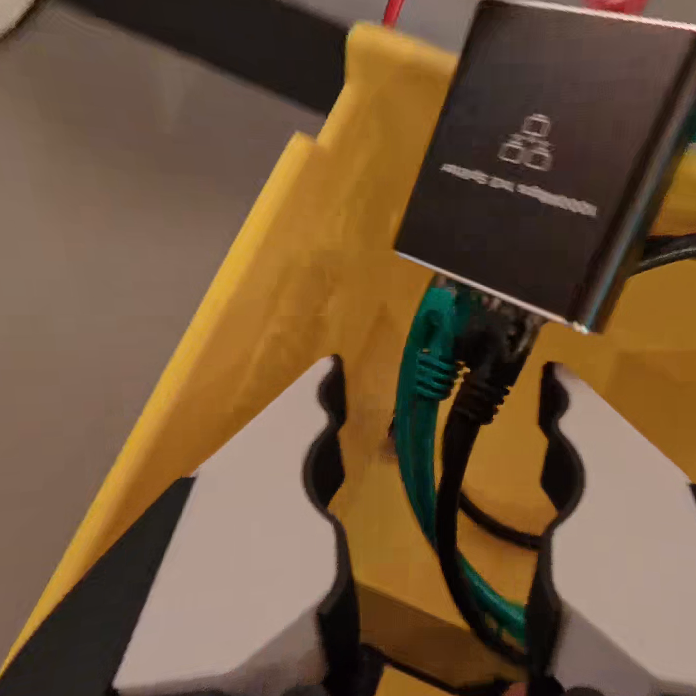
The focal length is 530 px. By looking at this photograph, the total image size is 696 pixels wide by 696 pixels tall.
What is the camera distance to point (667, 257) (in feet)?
0.422

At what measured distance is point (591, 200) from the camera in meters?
0.099

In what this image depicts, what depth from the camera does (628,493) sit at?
7.9cm

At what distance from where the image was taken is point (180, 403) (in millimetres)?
132

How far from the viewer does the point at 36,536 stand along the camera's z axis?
0.752 ft

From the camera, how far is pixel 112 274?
0.257 meters

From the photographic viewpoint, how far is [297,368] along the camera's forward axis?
0.177 m
